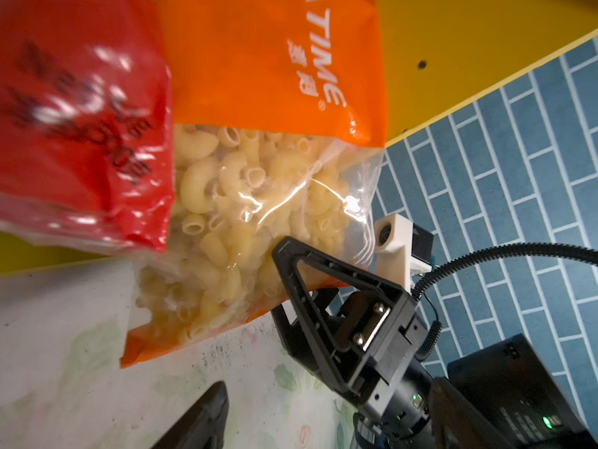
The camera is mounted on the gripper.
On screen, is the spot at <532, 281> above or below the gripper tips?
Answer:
above
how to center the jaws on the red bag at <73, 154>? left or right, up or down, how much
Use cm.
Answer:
6.0 cm left, 7.8 cm up
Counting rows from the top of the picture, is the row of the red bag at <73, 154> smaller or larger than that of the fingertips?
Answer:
smaller
